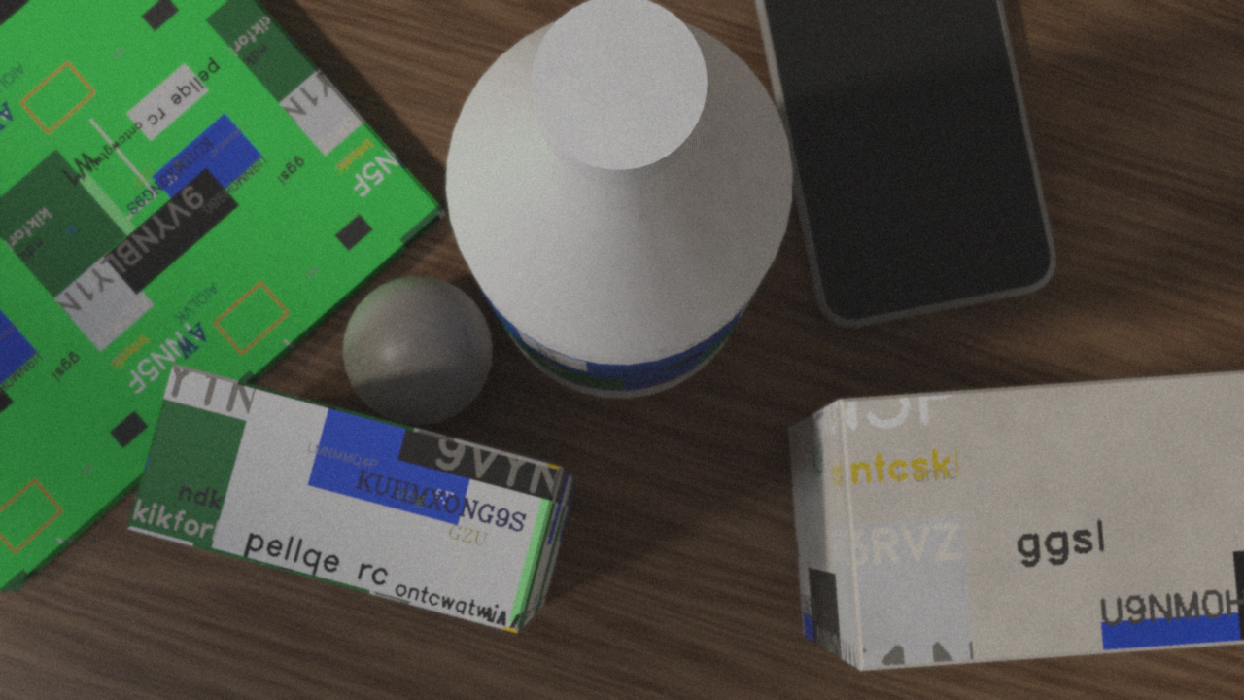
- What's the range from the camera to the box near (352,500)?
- Roughly 519 mm.
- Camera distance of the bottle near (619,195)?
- The camera is 432 mm from the bottle near (619,195).
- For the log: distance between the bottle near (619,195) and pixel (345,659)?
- About 297 mm apart.
